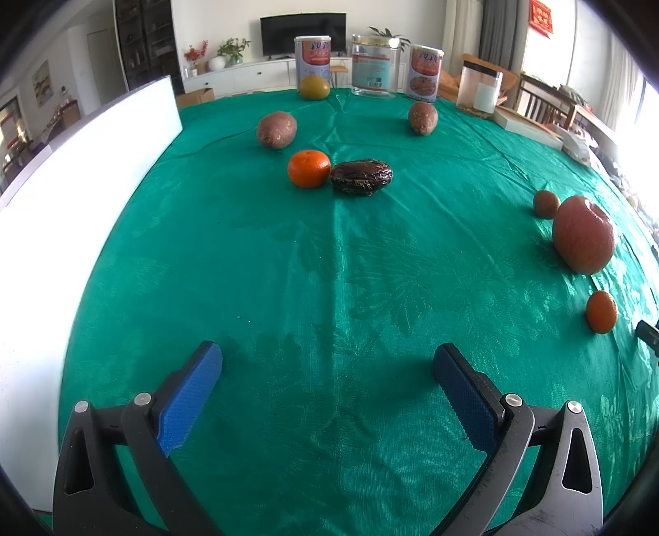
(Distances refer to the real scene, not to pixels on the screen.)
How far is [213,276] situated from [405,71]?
1.489 feet

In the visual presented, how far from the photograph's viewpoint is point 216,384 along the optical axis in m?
0.09

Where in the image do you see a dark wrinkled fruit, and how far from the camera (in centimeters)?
[361, 177], 15.0 centimeters

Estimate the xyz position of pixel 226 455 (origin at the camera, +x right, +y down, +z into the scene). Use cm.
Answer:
(-4.0, 7.2, 7.5)

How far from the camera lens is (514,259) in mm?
135

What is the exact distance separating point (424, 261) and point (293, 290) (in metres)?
0.07

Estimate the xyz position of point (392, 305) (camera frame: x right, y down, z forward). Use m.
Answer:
(0.031, 0.016, 0.117)

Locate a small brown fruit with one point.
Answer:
(546, 204)

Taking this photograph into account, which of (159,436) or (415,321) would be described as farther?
(415,321)

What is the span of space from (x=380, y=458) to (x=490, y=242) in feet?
0.47

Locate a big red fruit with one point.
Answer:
[583, 235]

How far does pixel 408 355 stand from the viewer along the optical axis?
0.335 ft

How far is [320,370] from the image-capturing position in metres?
0.10

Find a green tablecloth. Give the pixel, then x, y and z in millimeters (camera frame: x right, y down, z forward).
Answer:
(330, 268), at (1, -2, 131)

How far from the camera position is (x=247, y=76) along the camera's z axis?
5.797ft

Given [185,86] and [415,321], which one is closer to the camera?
[415,321]

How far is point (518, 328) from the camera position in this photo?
4.18 inches

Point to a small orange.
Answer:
[601,311]

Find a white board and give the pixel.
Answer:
(74,198)

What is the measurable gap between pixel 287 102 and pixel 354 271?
1.098 feet

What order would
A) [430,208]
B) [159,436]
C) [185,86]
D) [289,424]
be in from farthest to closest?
[185,86]
[430,208]
[289,424]
[159,436]

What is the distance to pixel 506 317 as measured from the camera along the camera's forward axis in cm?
11.1

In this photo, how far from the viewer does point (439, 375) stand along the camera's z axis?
9.2 centimetres
